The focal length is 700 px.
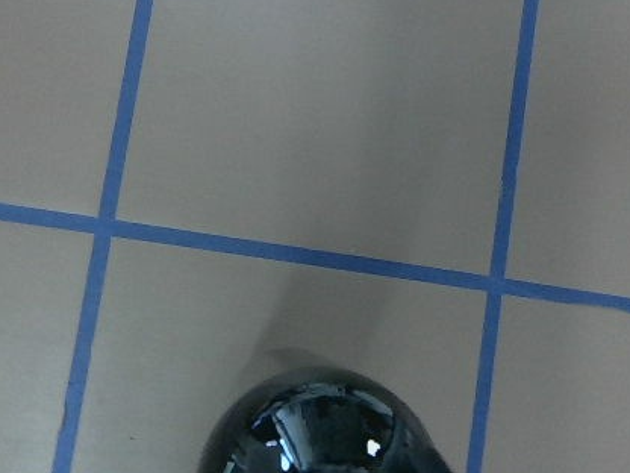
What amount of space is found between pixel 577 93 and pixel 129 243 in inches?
11.79

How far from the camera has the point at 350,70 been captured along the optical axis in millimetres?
437

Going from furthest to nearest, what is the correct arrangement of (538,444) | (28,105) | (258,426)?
(538,444) > (28,105) > (258,426)

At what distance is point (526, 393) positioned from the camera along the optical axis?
0.441 m

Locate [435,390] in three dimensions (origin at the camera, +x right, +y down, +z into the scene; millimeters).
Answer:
(74, 94, 433)

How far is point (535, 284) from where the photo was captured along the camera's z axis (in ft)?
1.462

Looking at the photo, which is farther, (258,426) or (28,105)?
(28,105)

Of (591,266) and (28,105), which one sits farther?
(591,266)

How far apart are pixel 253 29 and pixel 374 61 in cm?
7.8

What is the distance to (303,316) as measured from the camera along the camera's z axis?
424 mm

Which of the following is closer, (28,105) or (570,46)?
(28,105)

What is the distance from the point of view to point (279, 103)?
0.430 m

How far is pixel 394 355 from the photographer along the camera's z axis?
430mm

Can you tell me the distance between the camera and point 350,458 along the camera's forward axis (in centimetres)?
19.0

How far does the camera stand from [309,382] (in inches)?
8.33

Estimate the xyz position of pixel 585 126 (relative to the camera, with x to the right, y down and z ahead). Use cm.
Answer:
(17.4, -7.1, 45.7)

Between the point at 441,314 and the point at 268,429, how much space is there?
253 millimetres

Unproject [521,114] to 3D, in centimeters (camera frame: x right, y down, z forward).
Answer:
(13.2, -7.8, 45.2)

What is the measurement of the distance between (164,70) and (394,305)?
20.0 cm

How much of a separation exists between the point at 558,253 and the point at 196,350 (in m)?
0.234

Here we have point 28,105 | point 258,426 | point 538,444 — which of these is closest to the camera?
point 258,426

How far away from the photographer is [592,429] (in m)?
0.446

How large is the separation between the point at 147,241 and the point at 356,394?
0.237 m
